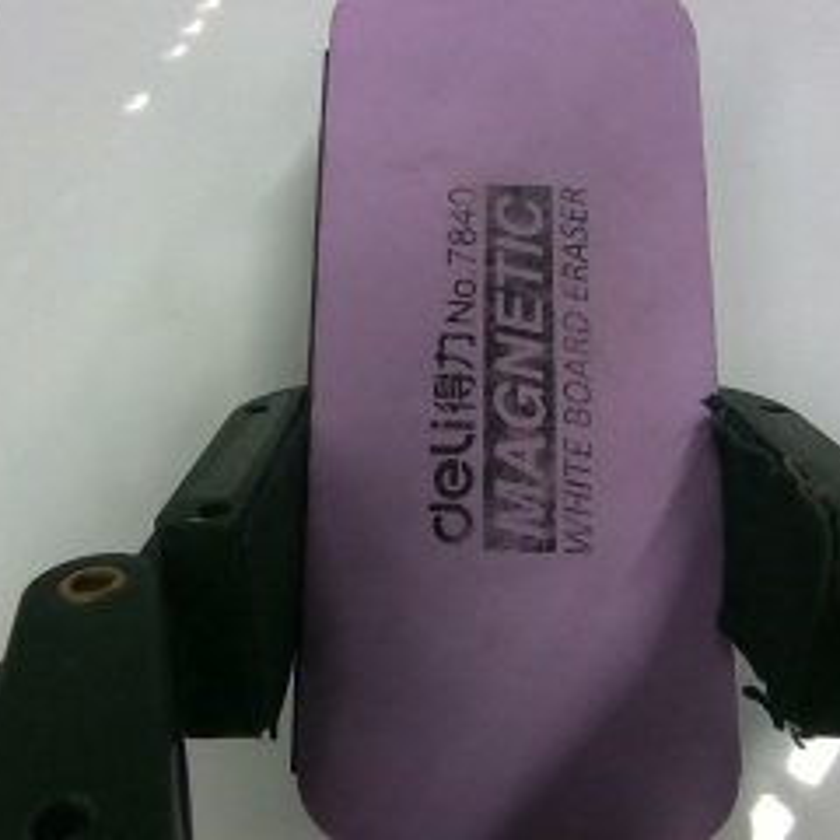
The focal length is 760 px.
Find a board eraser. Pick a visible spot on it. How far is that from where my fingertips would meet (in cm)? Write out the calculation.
Where the fingertips would meet: at (503, 464), depth ~ 11.2 cm
Board eraser: at (519, 712), depth ~ 7.5 cm
Ahead = object depth - fingertip depth = 7.5 - 11.2 = -3.7 cm
Right of the fingertips ~ -0.2 cm
Down from the fingertips ~ 2.2 cm
Total distance = sqrt(ahead**2 + right**2 + down**2) = sqrt((-3.7)**2 + (-0.2)**2 + 2.2**2) = 4.3 cm
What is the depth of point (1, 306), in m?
0.139
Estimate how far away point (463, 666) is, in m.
0.076
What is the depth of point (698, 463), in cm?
8.1
